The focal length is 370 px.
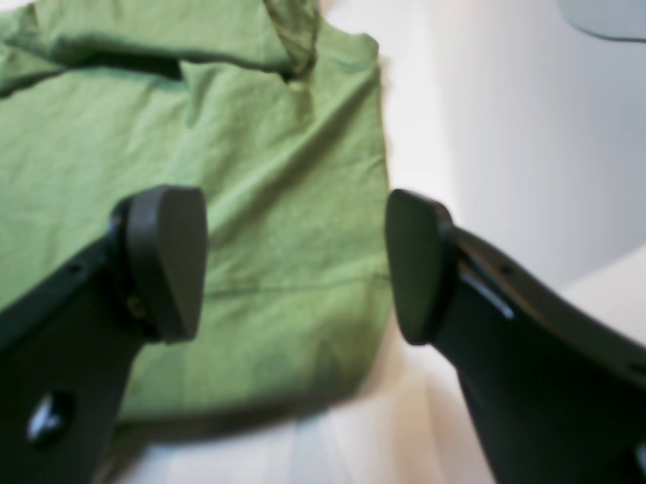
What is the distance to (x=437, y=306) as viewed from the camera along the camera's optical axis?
0.282ft

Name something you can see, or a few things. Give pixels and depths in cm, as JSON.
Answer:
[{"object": "t-shirt", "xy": [31, 202], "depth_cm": 22.1}]

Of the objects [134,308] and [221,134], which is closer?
[134,308]

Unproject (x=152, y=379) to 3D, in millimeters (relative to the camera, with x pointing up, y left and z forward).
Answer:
(-64, 79, 165)

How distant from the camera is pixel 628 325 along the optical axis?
17.9cm

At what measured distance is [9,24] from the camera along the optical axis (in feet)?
0.87

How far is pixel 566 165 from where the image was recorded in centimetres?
22.1

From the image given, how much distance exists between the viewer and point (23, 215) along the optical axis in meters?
0.22

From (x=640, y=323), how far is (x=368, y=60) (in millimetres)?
211

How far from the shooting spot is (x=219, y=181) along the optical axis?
21.1 cm

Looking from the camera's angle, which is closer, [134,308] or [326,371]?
[134,308]

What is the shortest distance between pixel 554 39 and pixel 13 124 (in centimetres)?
39.1

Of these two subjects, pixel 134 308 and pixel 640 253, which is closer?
pixel 134 308

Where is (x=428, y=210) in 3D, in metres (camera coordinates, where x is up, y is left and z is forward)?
(0.007, -0.024, 0.087)

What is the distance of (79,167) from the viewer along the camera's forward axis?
0.23m

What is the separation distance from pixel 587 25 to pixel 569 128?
3.92 inches

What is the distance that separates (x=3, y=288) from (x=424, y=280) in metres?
0.23

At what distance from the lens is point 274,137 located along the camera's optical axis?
0.735ft
